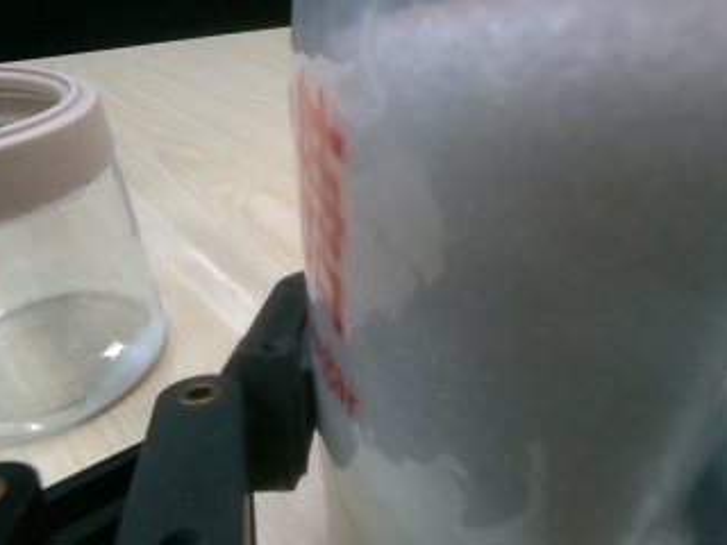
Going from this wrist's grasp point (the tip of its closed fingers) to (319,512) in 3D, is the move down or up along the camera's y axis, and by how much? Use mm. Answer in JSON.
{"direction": "down", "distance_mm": 62}

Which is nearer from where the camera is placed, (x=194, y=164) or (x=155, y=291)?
(x=155, y=291)

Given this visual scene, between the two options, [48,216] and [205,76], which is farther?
[205,76]

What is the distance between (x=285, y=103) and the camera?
421 millimetres

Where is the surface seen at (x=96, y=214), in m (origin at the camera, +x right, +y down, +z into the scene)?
(-0.075, -0.016, 0.143)

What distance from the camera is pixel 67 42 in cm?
55.8

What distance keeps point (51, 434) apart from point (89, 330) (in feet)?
0.13

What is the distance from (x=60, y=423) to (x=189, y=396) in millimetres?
121

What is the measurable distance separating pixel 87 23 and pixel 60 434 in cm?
56.2

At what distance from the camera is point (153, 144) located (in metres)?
0.35

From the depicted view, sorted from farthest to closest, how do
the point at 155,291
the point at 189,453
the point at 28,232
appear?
the point at 155,291
the point at 28,232
the point at 189,453

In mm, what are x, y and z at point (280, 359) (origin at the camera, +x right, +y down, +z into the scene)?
(-12, 13, 73)

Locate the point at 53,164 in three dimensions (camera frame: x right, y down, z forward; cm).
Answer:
(-7.6, -2.7, 12.5)

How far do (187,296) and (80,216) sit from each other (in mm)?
85

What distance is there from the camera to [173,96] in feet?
1.41

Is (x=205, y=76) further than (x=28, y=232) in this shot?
Yes

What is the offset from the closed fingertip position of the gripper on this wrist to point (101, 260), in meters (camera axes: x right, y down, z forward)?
(-0.091, -0.010, 0.036)

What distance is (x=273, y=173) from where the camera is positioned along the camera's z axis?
1.034 ft

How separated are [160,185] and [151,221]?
42 mm

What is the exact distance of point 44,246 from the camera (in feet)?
0.43

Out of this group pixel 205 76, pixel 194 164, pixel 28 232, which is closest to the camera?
pixel 28 232

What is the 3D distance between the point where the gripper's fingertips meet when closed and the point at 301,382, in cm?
4.4

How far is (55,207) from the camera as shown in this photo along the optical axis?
129 millimetres

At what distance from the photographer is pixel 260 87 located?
45.3 centimetres

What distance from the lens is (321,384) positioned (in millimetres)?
78

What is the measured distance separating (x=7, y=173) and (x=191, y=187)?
0.19 meters

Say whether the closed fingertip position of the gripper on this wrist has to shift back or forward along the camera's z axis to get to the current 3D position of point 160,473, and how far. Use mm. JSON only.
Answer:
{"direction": "back", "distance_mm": 57}
